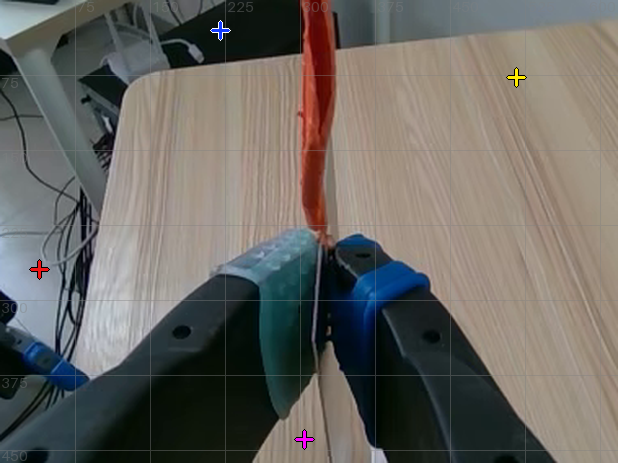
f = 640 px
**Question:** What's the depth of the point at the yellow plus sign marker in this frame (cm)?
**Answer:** 63.8

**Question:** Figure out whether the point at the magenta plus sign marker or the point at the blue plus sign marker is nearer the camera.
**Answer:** point at the magenta plus sign marker

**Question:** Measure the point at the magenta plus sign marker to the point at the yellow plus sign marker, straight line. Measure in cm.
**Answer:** 42.5

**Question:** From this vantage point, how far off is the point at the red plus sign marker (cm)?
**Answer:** 152.5

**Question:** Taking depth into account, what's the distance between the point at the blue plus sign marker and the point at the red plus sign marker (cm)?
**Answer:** 72.4

